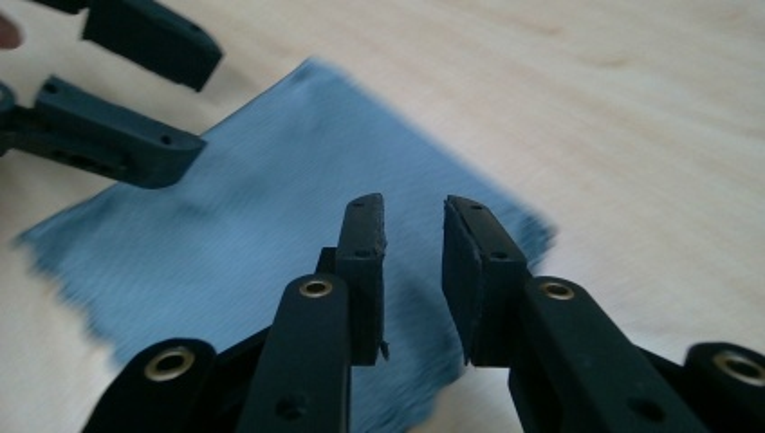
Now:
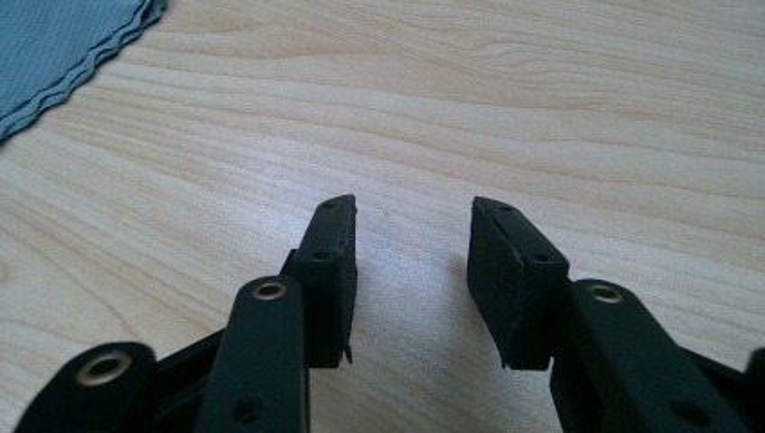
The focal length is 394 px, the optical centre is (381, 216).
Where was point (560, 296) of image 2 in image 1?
on the gripper
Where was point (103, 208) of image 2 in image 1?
out of view
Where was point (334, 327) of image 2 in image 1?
on the gripper
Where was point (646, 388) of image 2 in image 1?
on the gripper
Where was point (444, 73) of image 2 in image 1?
out of view
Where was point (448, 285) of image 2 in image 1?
moved
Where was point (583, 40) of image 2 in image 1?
out of view
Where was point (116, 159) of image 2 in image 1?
out of view
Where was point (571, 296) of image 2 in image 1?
on the gripper
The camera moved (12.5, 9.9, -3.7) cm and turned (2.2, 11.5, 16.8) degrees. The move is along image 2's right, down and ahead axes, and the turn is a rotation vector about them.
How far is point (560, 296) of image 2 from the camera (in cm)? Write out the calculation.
Same point in image 1: it moves with the camera, so can't triangulate
Depth by eye ≈ 6.7 cm
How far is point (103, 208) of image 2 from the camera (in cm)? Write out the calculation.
Same point in image 1: out of view, so can't triangulate
Depth by eye ≈ 12.2 cm
